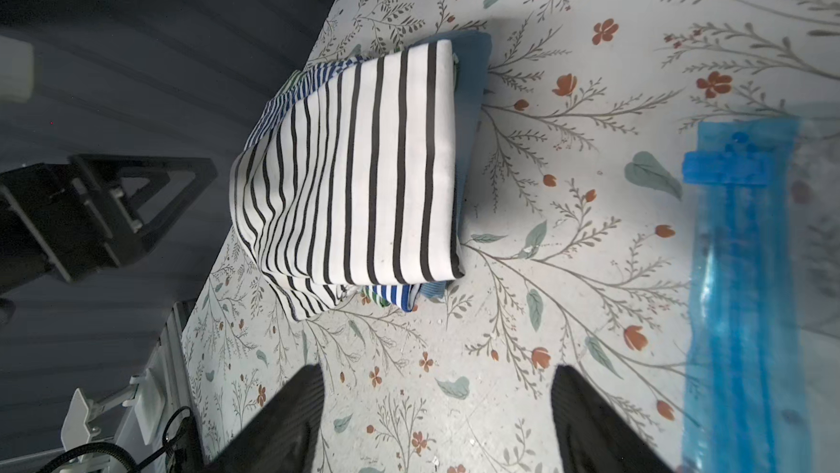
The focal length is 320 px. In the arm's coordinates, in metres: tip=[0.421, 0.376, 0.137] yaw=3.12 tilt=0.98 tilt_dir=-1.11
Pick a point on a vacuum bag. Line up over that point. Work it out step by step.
Vacuum bag: pixel (739, 291)
Going straight down, the gripper lands at: (561, 360)
Offset right in the picture ≈ 0.086 m
Offset up in the picture ≈ 0.031 m
Picture right, in the arm's axes = (cos(yaw), sin(yaw)) = (cos(3.12), sin(3.12)) = (-1.000, 0.022)
Picture up, in the arm's axes = (-sin(yaw), cos(yaw)) = (-0.022, -1.000)
Move = offset right × picture right + offset up × picture up = 0.086 × (-1.000, 0.022) + 0.031 × (-0.022, -1.000) = (-0.087, -0.029) m
Goal = tip + move = (0.421, 0.376) + (-0.087, -0.029) = (0.334, 0.347) m
Distance to move = √((-0.087)² + (-0.029)²) = 0.092 m
Lined up before the move (within 0.02 m)? 0.092 ≥ 0.02, so no
